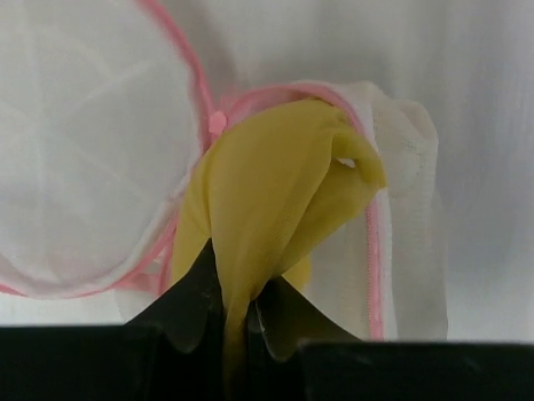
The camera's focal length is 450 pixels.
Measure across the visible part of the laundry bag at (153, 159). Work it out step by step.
Physical span ≈ 14.8 cm
Endpoints: (125, 314), (178, 30)
Span in the image = √((178 - 125)² + (314 - 30)²) = 289 px
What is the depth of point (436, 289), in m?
0.248
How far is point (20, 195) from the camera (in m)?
0.219
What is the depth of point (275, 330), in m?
0.074
